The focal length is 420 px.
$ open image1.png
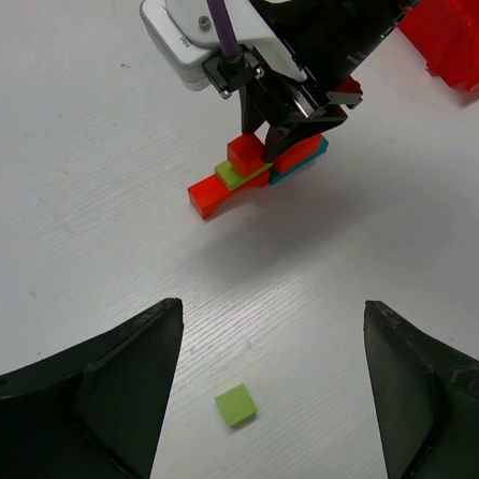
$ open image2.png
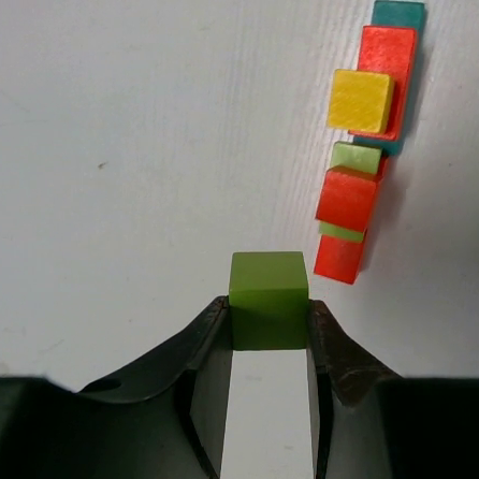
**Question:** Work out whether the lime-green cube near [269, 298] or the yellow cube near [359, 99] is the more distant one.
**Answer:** The yellow cube.

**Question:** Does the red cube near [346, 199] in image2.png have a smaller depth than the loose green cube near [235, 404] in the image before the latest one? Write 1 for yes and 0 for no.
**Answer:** 1

